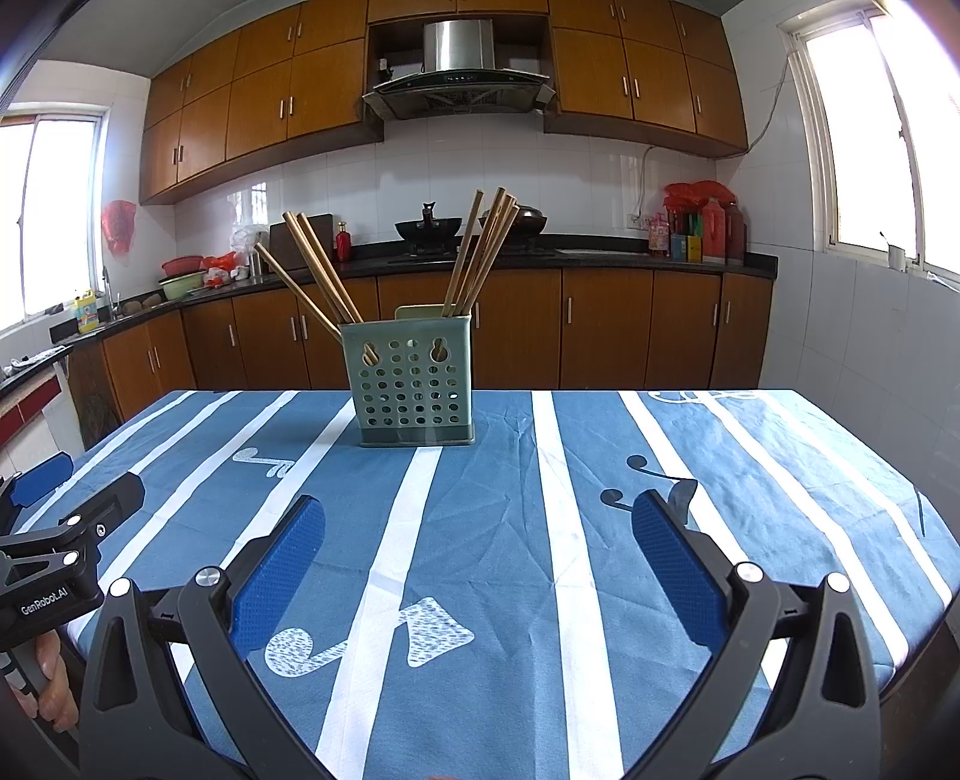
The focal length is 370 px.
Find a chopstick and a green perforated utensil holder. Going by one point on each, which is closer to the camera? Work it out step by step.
Chopstick: pixel (448, 312), depth ≈ 33.6 cm
Green perforated utensil holder: pixel (411, 399), depth ≈ 37.3 cm
Comparison: 33.6 < 37.3
Closer: chopstick
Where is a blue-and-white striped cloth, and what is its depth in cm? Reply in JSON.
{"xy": [478, 618], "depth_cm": 19.7}
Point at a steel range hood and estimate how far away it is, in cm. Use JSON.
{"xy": [458, 80], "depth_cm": 116.6}
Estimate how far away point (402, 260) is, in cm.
148.3
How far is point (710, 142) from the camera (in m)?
1.327
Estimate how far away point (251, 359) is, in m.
1.510
